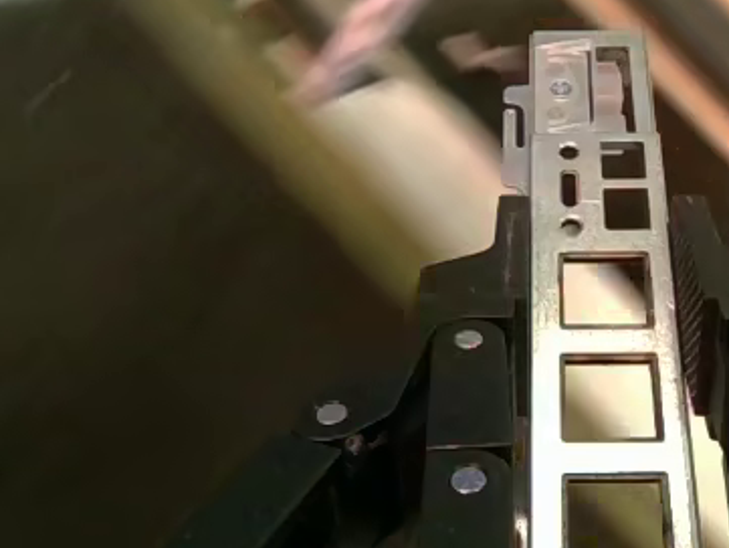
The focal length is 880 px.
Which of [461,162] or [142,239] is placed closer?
[142,239]

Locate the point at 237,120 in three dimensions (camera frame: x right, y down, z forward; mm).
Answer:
(-59, -75, 444)

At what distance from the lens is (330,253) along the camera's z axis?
42.7 cm

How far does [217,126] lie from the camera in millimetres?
437

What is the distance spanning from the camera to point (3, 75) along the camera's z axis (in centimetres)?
40.5

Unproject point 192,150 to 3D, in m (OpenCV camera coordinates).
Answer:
(-0.075, -0.057, 0.424)

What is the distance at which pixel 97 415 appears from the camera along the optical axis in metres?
0.35

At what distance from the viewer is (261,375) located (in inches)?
15.13

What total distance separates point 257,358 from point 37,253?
9.3 centimetres

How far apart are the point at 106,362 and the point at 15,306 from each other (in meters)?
0.04

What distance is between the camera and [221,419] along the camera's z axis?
36.9 centimetres

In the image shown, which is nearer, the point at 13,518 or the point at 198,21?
the point at 13,518

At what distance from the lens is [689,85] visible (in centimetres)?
91.5

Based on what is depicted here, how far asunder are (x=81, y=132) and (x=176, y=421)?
13.3 cm

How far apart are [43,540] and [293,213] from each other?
0.17 meters

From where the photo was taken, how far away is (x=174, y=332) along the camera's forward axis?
379 millimetres

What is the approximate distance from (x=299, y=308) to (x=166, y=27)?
0.16 metres

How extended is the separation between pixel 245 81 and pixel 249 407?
0.17 metres

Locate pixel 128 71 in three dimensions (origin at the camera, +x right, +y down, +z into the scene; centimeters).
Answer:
(-10.6, -9.4, 43.3)

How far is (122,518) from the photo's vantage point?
33.7cm
